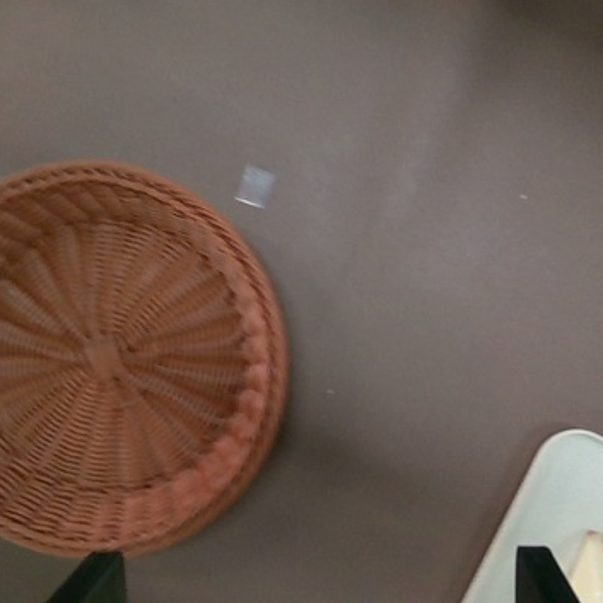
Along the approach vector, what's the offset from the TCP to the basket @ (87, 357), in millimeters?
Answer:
around 368 millimeters
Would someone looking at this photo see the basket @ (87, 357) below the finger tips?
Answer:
no
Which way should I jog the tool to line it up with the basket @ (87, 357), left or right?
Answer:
left
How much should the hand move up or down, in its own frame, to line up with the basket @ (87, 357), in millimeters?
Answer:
down 43 millimeters
